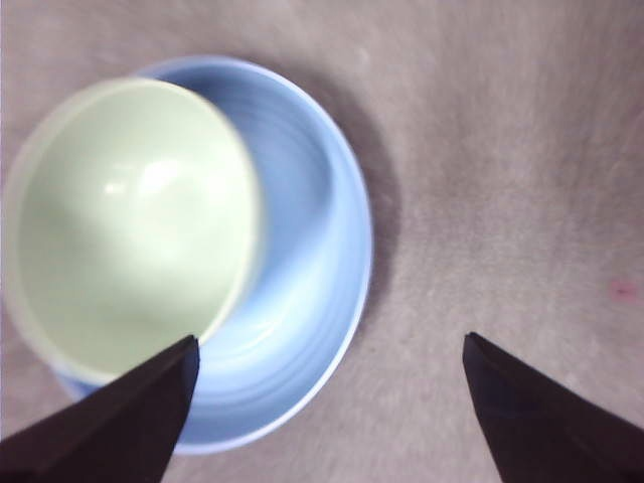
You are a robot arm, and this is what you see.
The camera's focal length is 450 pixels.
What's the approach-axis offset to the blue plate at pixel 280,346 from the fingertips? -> 0.099 meters.
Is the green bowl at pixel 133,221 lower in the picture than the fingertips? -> No.
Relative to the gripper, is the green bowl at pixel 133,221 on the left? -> Yes.
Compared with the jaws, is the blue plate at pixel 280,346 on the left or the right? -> Left.
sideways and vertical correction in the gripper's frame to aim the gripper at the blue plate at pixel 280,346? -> 0.027 meters to the left, 0.067 meters down.
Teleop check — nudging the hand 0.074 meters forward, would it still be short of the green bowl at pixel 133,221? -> Yes.
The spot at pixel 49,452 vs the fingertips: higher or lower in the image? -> Lower.
